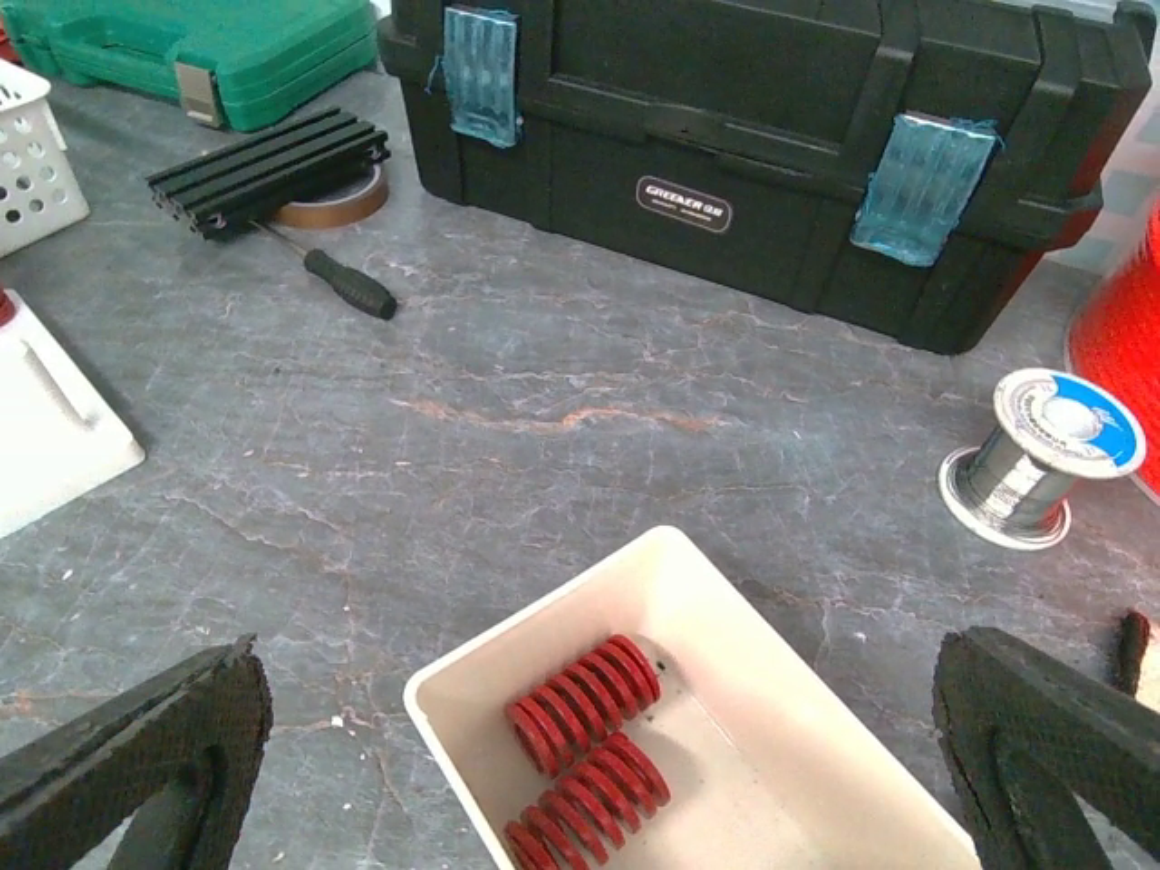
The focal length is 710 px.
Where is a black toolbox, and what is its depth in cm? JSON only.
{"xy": [751, 109], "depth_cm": 36.3}
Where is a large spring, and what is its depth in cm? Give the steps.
Pixel: (606, 687)
Edge pixels: (564, 670), (606, 735)
Apparent size = sqrt((606 - 564)**2 + (735 - 670)**2) = 77 px
Real size ~ 2.7 cm
Distance from the camera = focal length * real size / apparent size = 710 * 2.7 / 77 = 24.9 cm
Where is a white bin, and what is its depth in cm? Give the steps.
Pixel: (42, 200)
Edge pixels: (44, 80), (44, 236)
Apparent size = 236 - 80 = 156 px
Real size ~ 9.2 cm
Distance from the camera = focal length * real size / apparent size = 710 * 9.2 / 156 = 41.9 cm
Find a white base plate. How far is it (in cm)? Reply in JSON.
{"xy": [66, 443], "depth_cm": 32.6}
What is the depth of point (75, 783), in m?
0.06
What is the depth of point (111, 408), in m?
0.36
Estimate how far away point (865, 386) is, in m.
0.40
